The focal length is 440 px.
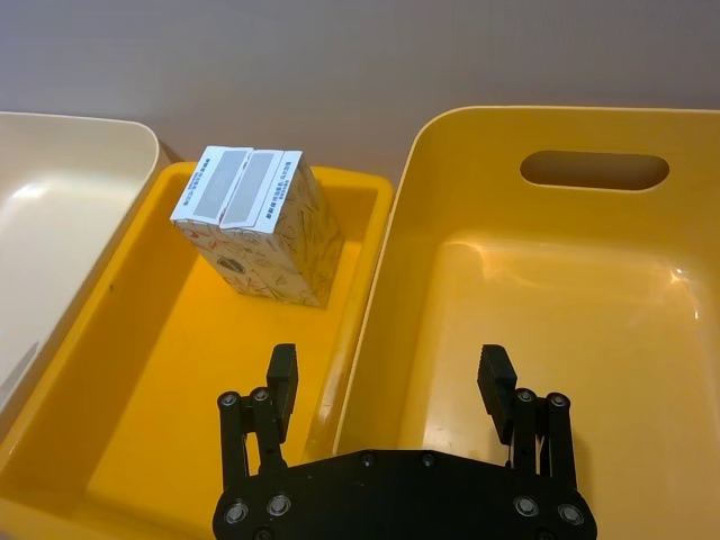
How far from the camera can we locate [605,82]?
0.22 m

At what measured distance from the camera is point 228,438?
137 millimetres

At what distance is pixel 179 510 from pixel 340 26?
0.998ft

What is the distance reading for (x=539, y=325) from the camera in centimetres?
29.8

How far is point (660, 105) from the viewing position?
0.744 feet

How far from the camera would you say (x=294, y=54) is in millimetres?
260

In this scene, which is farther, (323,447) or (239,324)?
(239,324)

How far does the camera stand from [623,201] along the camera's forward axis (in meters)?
0.28

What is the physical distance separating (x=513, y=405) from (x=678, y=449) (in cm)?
17.9

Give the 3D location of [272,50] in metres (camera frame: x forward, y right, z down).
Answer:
(0.262, -0.053, -0.131)

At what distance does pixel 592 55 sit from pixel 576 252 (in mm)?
143

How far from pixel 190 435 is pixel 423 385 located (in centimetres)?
16.1

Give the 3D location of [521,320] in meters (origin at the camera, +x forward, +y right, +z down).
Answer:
(0.302, 0.109, 0.034)

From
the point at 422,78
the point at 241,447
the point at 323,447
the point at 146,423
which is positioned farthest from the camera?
the point at 146,423

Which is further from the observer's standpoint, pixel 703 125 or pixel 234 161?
pixel 234 161

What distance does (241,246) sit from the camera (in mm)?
265

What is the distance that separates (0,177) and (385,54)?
42.2 centimetres

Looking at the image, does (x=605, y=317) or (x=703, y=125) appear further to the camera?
(x=605, y=317)

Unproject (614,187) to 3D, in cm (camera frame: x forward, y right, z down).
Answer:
(27.6, 15.9, -5.2)

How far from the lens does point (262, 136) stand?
1.095 ft

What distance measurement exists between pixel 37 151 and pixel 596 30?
0.48 metres

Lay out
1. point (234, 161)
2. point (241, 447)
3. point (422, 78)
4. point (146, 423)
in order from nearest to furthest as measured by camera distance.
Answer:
point (241, 447)
point (422, 78)
point (234, 161)
point (146, 423)

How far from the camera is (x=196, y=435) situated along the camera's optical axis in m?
0.30
